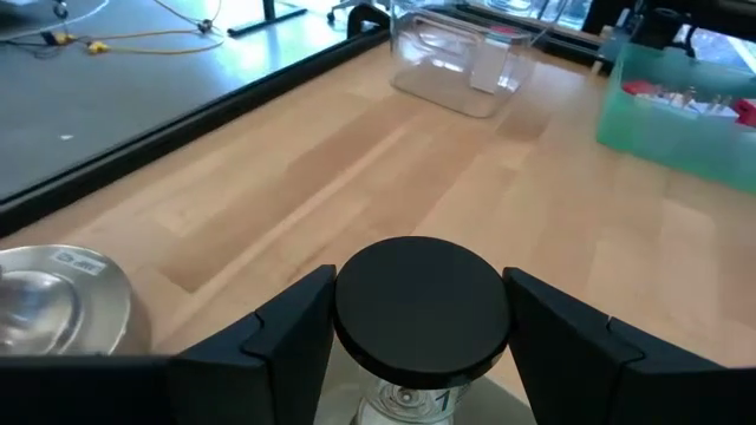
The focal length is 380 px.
In reality, the round black top cap is 4.2 centimetres wide.
The camera depth at the round black top cap is 9.2 centimetres.
